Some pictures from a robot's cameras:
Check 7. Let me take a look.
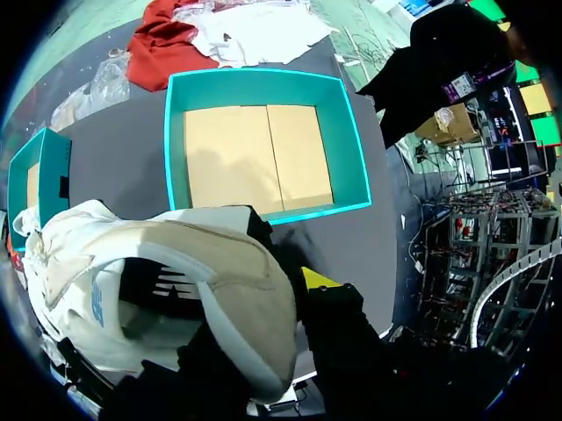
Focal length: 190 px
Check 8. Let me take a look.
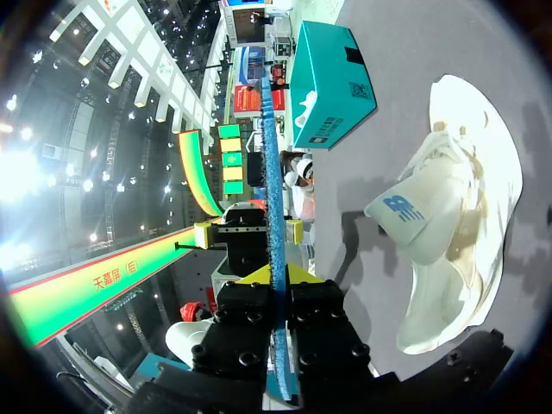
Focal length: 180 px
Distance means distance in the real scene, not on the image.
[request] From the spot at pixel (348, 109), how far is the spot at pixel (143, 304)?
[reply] ~267.1 inches
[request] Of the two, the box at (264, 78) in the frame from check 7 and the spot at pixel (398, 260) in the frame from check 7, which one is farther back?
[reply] the spot at pixel (398, 260) in the frame from check 7
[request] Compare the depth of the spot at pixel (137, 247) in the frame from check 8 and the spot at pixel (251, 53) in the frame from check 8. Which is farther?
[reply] the spot at pixel (251, 53) in the frame from check 8
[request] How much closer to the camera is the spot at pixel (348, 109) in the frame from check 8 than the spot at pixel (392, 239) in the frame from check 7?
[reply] 8.8 inches
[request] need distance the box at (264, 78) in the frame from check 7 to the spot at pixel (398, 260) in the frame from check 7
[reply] ~81.9 inches
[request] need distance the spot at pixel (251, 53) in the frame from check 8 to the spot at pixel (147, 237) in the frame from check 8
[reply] ~324.8 inches
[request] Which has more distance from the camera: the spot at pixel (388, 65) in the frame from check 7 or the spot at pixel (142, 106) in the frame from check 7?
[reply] the spot at pixel (388, 65) in the frame from check 7
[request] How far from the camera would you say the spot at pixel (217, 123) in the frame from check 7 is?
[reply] ~15.4 inches
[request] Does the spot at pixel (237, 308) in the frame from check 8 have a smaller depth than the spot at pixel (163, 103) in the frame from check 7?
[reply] yes
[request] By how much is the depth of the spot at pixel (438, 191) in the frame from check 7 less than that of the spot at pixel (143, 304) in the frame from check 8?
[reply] 71.8 inches
